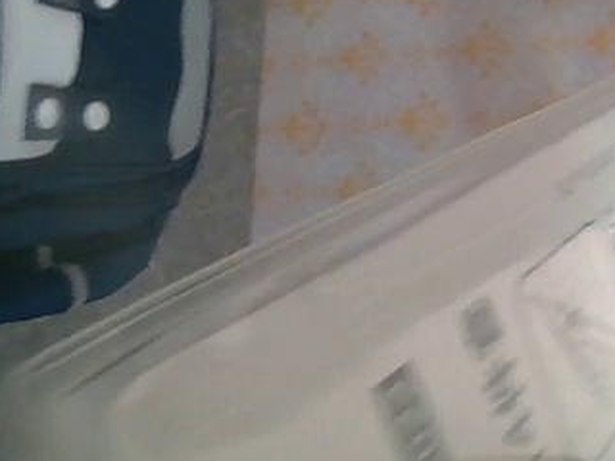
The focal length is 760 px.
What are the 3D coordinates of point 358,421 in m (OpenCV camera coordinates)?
(0.005, 0.019, 0.075)

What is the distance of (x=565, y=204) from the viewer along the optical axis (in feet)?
0.331

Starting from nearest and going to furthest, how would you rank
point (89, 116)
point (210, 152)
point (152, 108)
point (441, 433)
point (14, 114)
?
1. point (441, 433)
2. point (14, 114)
3. point (89, 116)
4. point (152, 108)
5. point (210, 152)

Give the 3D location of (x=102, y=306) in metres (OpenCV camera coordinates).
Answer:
(-0.134, 0.050, 0.504)

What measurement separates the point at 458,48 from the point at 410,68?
0.168 feet

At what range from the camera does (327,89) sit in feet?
2.580

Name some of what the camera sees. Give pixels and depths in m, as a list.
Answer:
- packet (479, 410): 0.084 m

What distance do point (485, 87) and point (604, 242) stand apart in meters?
0.652

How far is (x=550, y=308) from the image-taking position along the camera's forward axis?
95 mm

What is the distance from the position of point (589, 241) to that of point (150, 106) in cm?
35.2

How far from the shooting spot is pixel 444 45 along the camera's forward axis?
2.467 ft

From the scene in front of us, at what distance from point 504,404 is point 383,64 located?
2.333 feet

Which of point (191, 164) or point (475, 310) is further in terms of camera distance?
point (191, 164)

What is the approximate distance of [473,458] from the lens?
0.083 m

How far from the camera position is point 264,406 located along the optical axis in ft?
0.231

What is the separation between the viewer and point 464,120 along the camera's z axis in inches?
28.71

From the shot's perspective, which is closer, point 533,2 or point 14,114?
point 14,114

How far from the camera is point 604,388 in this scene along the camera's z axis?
0.102 metres
